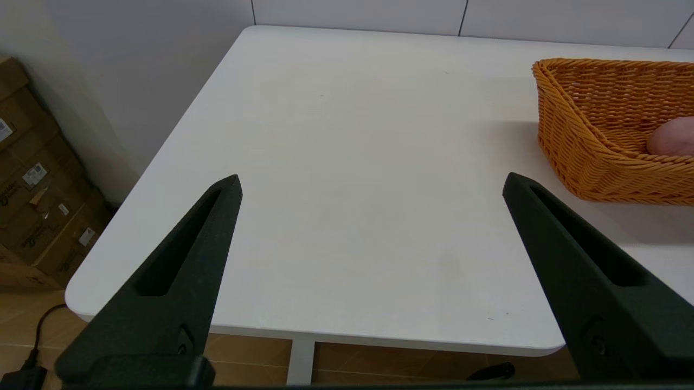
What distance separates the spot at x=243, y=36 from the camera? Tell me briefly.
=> From where the picture was taken, the spot at x=243, y=36 is about 62.8 centimetres away.
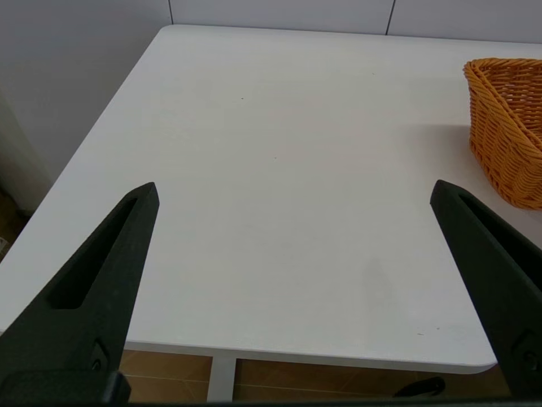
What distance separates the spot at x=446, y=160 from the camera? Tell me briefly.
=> From where the picture was taken, the spot at x=446, y=160 is about 43.3 centimetres away.
